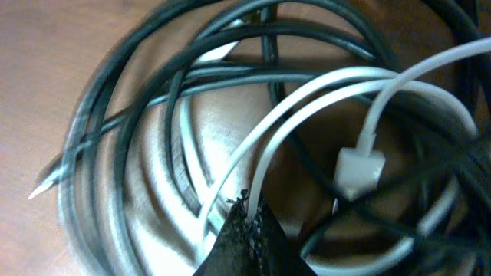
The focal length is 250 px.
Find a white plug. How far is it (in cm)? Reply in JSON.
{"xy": [358, 165], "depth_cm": 8.7}
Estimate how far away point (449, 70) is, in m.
0.08
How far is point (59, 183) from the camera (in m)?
0.11
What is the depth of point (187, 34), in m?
0.10
